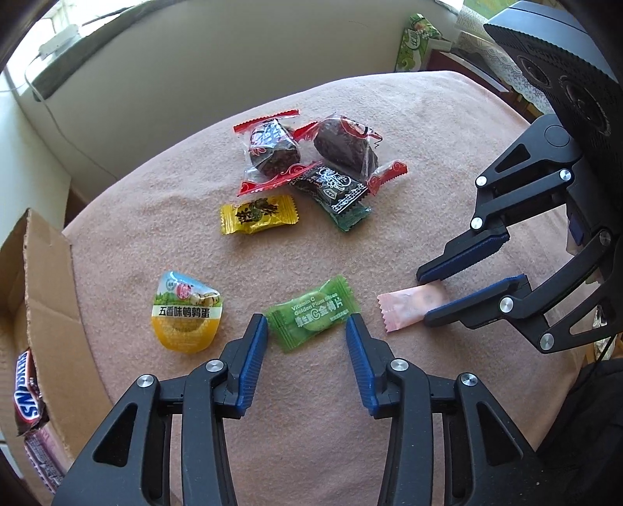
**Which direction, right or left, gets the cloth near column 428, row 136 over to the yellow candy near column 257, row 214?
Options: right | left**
left

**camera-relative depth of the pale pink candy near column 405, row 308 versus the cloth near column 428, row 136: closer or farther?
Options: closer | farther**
closer

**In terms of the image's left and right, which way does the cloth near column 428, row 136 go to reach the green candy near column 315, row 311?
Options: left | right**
left

